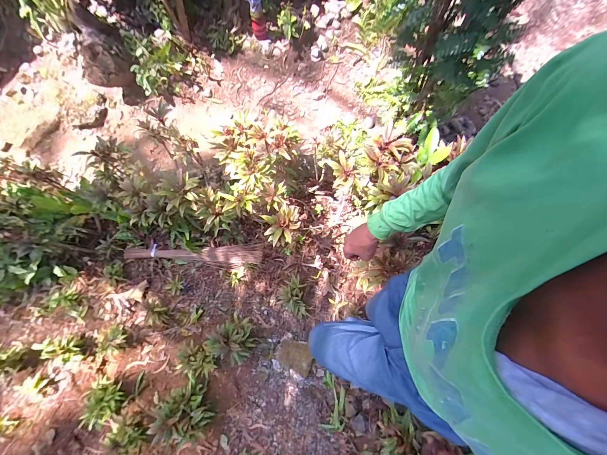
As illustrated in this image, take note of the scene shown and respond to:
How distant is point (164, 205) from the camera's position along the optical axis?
3.425 feet

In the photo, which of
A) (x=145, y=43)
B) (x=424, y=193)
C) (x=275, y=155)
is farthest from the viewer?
(x=145, y=43)

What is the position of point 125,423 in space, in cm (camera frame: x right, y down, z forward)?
(-77.3, 85.2, 115.3)

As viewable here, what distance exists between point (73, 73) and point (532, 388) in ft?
8.987

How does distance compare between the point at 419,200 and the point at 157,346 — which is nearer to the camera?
the point at 419,200

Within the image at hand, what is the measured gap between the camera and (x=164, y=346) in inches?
51.34

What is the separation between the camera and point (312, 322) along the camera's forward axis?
131.9 cm

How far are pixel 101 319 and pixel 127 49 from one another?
5.180ft

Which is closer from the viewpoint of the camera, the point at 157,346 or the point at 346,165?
the point at 346,165

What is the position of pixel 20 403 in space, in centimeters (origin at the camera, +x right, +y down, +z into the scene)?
(-129.0, 80.1, 120.9)

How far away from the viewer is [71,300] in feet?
4.362

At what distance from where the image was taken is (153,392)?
1.258 metres

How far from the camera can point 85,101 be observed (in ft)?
5.699

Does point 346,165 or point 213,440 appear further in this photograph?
point 213,440

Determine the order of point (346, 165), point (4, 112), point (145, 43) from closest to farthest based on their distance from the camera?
1. point (346, 165)
2. point (145, 43)
3. point (4, 112)

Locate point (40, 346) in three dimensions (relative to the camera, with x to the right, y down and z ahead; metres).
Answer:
(-1.247, 0.562, 1.257)

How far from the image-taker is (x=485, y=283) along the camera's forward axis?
0.212 meters

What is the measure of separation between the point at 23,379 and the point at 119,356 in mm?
415

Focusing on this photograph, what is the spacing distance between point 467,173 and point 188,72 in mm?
1974

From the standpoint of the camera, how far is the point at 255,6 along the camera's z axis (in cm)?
167.0

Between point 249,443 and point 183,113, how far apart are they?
75.86 inches

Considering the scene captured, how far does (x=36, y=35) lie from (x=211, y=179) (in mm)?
1806

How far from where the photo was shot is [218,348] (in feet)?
3.597
